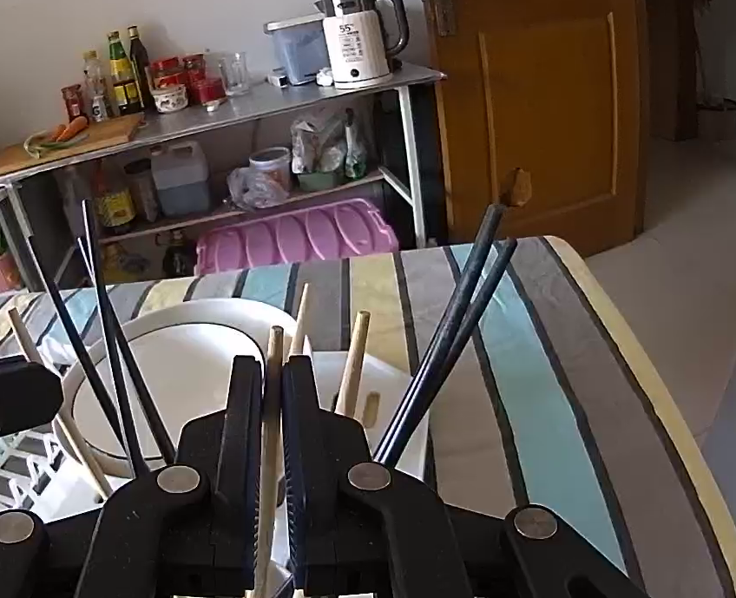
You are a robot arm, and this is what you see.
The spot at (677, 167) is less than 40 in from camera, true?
No
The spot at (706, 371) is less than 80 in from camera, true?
Yes
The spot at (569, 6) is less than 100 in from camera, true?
Yes
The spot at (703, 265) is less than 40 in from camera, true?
No
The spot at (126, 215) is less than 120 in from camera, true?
Yes
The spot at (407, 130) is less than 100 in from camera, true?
Yes
